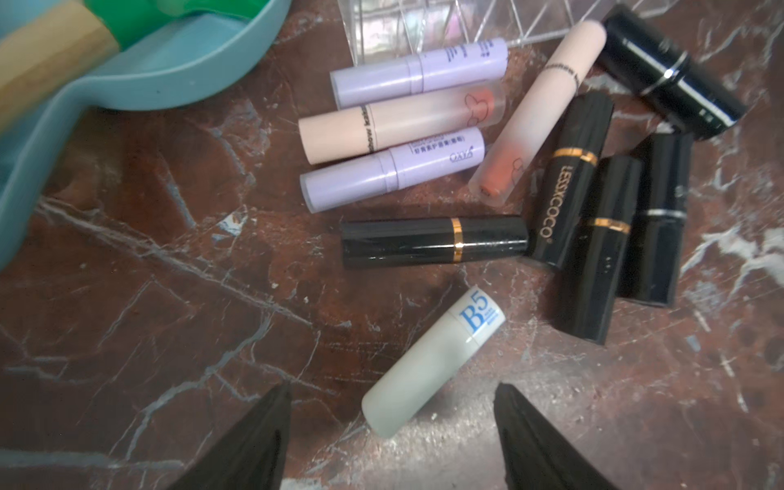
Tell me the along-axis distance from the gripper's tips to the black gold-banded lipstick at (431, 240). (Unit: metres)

0.040 metres.

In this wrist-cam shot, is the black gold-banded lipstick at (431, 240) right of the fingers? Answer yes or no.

Yes.

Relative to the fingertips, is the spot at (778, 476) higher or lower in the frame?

Lower.

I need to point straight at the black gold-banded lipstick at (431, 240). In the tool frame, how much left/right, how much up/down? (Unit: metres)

Right by 0.017 metres; up by 0.038 metres.

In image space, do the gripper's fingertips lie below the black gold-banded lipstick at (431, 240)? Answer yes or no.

Yes.

